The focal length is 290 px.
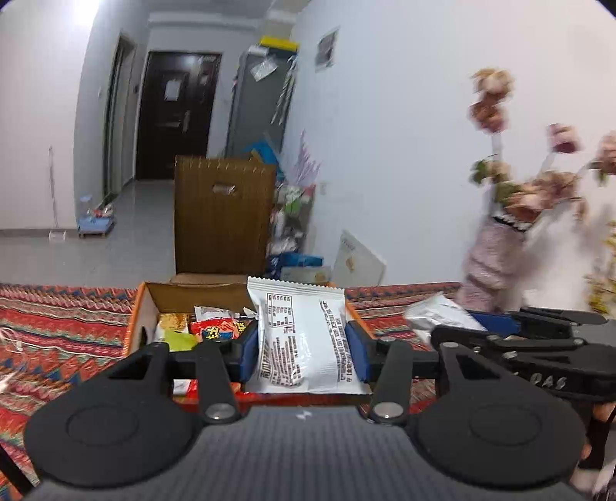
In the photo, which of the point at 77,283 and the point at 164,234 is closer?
the point at 77,283

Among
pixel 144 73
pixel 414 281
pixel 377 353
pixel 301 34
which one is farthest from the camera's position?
pixel 144 73

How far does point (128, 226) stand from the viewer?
2.468 metres

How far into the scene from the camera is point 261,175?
1.079 metres

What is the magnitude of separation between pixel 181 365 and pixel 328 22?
2.540 metres

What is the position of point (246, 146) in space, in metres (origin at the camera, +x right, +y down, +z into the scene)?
(-0.596, -1.113, 2.714)

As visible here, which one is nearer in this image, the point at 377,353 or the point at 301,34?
the point at 377,353

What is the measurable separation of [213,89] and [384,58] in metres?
3.582

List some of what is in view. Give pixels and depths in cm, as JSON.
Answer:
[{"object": "white packet", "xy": [304, 332], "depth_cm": 14.5}, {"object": "open box", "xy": [143, 308], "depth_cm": 37.3}]

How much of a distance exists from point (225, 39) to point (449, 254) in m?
4.525

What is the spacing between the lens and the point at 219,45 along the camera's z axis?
3408 mm

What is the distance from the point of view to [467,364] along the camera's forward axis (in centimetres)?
8.2

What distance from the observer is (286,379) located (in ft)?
0.400

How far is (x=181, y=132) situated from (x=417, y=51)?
4.012 meters

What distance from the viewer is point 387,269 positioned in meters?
1.212

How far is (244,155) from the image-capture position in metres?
2.741

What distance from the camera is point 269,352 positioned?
0.131m

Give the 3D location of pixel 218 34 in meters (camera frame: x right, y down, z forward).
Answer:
(-1.357, -3.432, 3.296)
